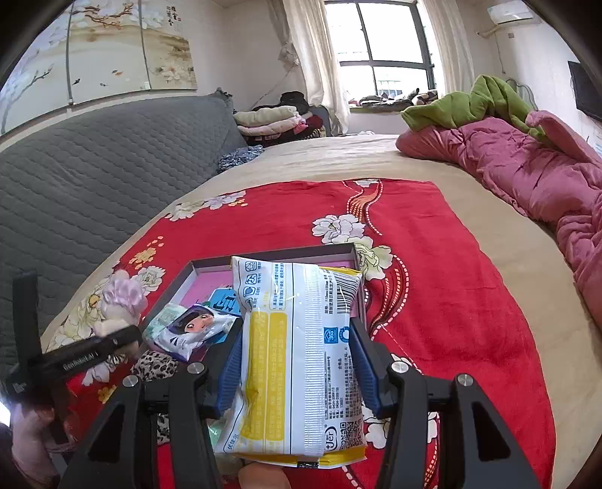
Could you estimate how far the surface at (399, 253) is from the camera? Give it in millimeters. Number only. 332
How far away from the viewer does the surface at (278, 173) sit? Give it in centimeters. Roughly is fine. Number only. 86
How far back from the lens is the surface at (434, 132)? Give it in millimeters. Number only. 692
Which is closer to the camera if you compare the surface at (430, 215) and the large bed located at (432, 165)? surface at (430, 215)
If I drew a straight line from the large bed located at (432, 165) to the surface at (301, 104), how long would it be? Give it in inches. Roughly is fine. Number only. 76
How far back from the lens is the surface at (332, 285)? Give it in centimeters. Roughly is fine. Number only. 11
